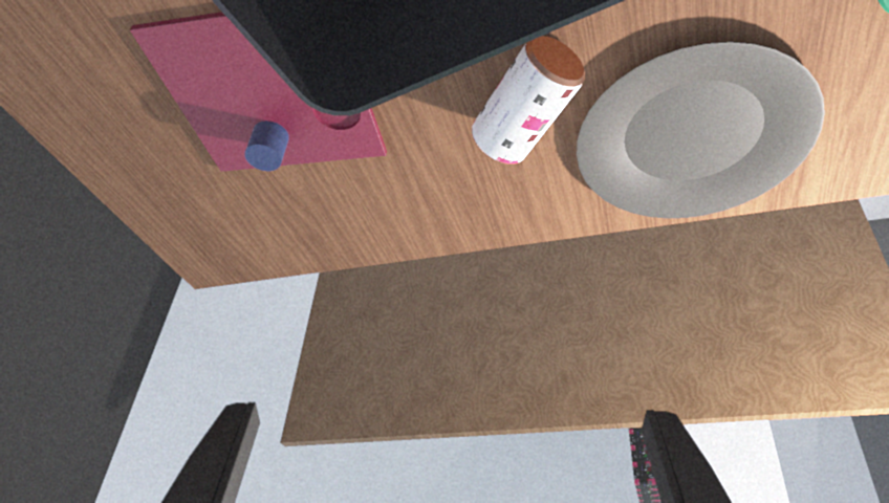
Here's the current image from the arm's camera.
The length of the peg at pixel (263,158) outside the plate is 4 cm.
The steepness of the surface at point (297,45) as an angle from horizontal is 90°.
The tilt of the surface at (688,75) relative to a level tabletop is 17°.
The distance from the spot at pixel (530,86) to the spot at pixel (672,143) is 21 cm.
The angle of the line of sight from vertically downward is 52°.
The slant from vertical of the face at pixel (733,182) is 75°.
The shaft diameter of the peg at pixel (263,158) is 4 cm.
